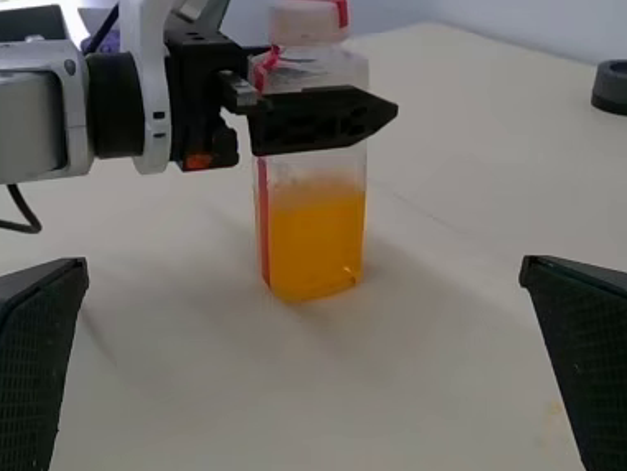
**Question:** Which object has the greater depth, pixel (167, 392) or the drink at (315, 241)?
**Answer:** the drink at (315, 241)

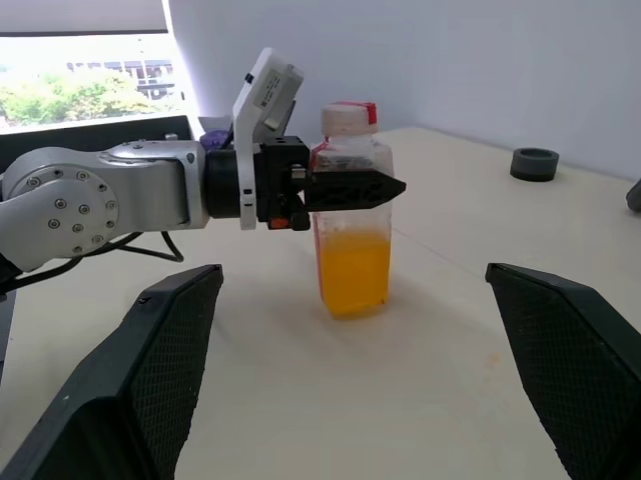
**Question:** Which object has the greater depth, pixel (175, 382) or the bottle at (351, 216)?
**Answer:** the bottle at (351, 216)

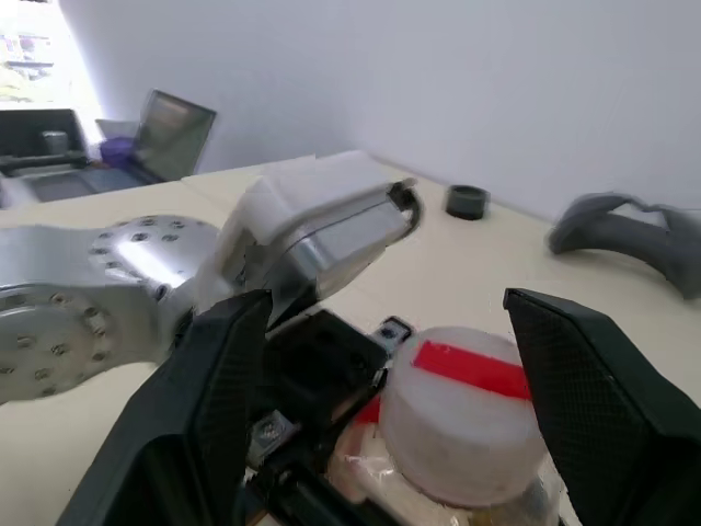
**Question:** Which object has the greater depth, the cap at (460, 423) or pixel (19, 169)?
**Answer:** pixel (19, 169)

